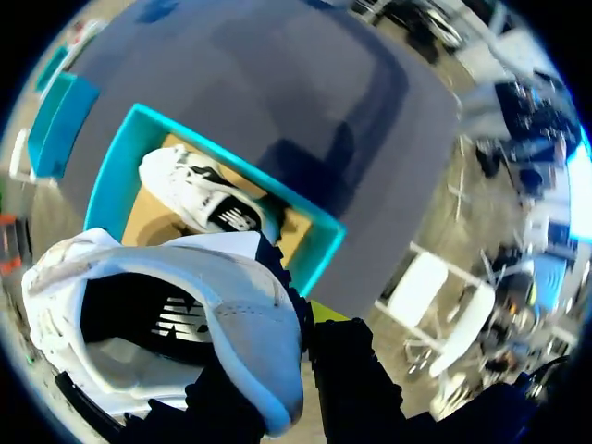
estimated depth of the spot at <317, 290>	39.9 cm
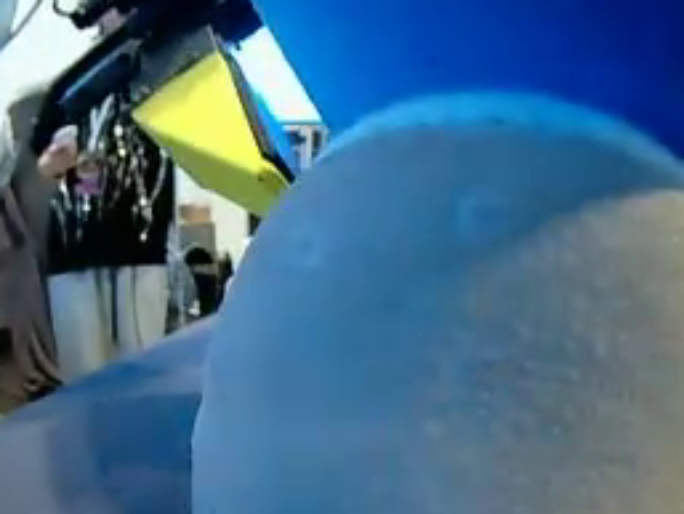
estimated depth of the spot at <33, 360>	258.8 cm
